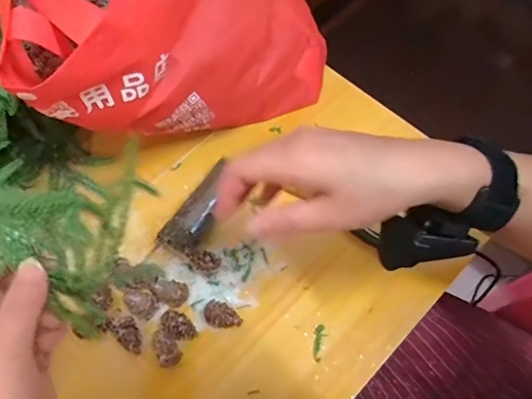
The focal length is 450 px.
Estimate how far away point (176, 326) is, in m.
0.395
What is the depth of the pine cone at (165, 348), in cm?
39.7
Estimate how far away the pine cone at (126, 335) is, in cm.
40.3
